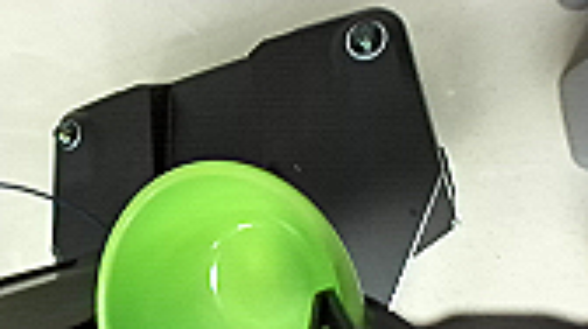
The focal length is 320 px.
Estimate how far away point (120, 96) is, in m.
0.566
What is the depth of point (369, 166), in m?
0.402
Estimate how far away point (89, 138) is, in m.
0.576
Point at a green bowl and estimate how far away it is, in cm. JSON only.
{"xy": [229, 253], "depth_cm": 17.1}
